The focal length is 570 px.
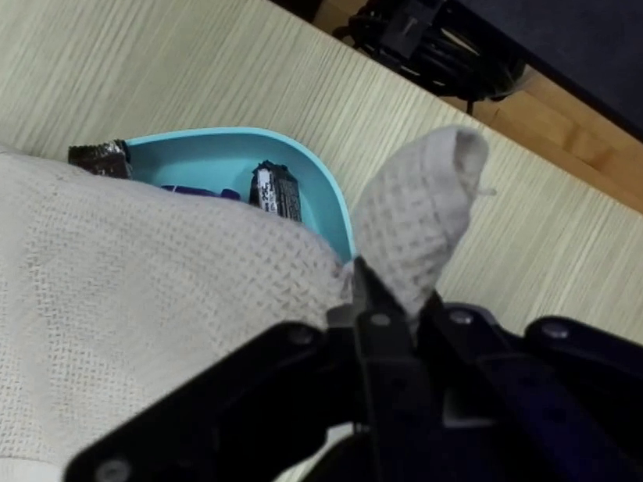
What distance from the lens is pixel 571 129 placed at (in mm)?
1197

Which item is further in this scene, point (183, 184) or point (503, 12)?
point (503, 12)

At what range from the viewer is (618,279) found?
414mm

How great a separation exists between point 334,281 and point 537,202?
0.271 m

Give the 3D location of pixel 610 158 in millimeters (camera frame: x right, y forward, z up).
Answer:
(589, 1216, 170)

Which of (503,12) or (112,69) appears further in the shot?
(503,12)

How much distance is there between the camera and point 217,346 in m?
0.201

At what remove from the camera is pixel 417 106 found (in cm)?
38.2

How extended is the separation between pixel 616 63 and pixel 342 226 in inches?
9.03

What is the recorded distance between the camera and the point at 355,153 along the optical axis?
375 millimetres

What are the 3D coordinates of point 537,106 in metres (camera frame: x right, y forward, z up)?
(0.431, 1.180, 0.270)

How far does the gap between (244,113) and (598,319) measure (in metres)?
0.281

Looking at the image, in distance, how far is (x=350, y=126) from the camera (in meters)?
0.374

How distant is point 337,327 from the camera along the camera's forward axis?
5.35 inches

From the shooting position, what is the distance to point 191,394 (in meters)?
0.103

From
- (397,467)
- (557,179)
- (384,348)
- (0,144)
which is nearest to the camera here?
(397,467)

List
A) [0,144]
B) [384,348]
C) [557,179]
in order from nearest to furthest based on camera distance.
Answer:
[384,348], [0,144], [557,179]

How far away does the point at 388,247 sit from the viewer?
15.3 centimetres

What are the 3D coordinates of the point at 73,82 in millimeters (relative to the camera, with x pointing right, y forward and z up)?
(-151, 340, 97)

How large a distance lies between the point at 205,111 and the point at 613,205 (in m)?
0.286

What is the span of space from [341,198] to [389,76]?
3.82 inches

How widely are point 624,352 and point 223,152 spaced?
10.82 inches
